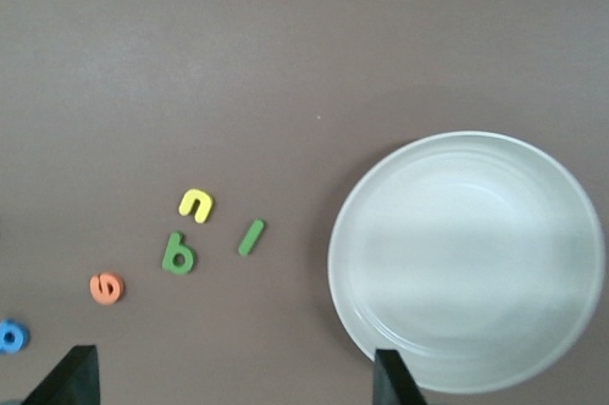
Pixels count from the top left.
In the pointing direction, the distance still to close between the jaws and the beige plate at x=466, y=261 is 20 cm.
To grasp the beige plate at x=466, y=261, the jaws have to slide right.
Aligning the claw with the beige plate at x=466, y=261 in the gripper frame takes 17 cm to the right and 2 cm down.
